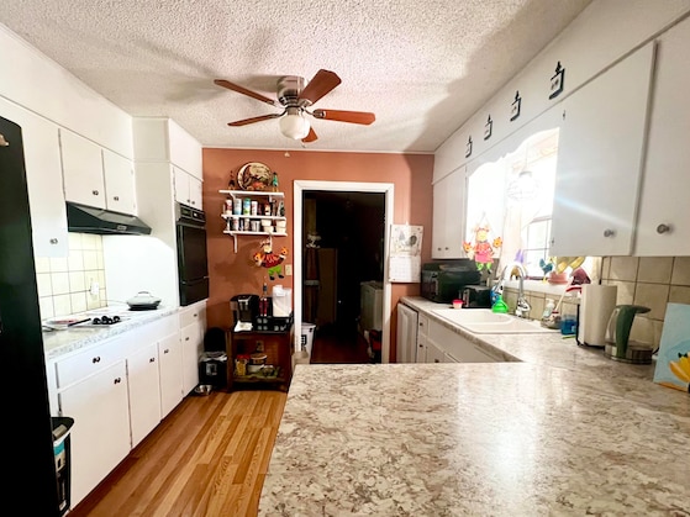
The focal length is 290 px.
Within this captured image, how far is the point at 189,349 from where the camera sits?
8.31 ft

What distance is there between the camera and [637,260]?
1317mm

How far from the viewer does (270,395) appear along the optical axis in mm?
2658

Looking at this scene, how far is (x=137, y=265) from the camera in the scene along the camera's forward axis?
2.27m

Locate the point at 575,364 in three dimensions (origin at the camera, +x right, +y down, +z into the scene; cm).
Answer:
(87, 40, 111)

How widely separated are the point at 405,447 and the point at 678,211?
42.1 inches

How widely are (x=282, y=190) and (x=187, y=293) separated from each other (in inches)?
53.1

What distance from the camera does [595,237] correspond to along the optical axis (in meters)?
1.18

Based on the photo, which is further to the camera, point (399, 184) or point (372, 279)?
point (372, 279)

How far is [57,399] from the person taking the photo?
1.24 m

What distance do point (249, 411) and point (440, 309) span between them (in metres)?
1.80

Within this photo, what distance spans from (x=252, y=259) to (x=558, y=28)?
2.75 metres

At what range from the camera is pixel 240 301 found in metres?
2.69

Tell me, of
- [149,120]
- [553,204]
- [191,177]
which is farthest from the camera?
[191,177]

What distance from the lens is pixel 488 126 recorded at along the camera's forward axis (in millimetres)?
2021

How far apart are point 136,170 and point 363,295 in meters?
3.36

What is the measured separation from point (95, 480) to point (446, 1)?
2.86 meters

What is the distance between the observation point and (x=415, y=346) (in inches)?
100

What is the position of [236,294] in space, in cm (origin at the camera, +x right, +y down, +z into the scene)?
(-115, 38, 297)

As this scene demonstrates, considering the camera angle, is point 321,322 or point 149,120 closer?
point 149,120

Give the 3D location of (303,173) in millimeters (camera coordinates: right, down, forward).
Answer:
(-447, -889, 2981)

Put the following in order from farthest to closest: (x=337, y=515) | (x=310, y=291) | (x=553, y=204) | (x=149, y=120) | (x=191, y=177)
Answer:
1. (x=310, y=291)
2. (x=191, y=177)
3. (x=149, y=120)
4. (x=553, y=204)
5. (x=337, y=515)

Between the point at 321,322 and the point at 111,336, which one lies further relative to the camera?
the point at 321,322
